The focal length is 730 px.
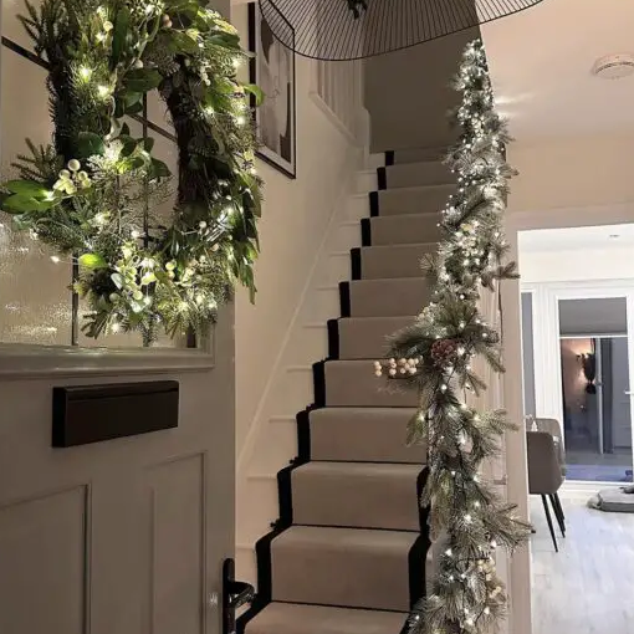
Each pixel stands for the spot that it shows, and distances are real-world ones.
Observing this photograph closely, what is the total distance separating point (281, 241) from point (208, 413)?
2.23 meters

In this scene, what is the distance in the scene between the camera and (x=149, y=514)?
123 centimetres

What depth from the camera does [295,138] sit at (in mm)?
3854

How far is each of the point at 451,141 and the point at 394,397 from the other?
9.06 feet

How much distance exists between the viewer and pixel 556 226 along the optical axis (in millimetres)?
4152

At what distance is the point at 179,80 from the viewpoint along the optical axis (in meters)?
1.22

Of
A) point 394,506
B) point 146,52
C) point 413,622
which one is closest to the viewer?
point 146,52

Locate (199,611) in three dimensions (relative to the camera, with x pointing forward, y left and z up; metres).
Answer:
(1.37, 0.22, -0.55)

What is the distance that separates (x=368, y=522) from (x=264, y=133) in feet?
5.85

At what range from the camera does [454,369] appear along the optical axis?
88.3 inches

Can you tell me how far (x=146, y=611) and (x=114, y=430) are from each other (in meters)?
0.33

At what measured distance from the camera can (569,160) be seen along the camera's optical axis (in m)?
4.09

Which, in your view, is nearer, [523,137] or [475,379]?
[475,379]

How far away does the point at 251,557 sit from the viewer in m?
2.87

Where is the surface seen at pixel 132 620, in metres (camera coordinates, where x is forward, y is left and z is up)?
(1.17, 0.29, -0.48)

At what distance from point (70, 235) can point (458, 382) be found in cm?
151

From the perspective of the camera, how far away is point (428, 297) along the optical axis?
12.8 ft

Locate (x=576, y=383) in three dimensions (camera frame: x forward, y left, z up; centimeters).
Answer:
(853, -303, -78)

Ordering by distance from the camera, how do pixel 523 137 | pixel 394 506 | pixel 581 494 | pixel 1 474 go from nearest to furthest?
pixel 1 474 → pixel 394 506 → pixel 523 137 → pixel 581 494

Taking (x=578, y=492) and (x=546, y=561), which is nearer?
(x=546, y=561)

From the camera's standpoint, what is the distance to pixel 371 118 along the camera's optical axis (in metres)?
5.85

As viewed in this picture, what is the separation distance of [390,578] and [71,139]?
6.99 ft
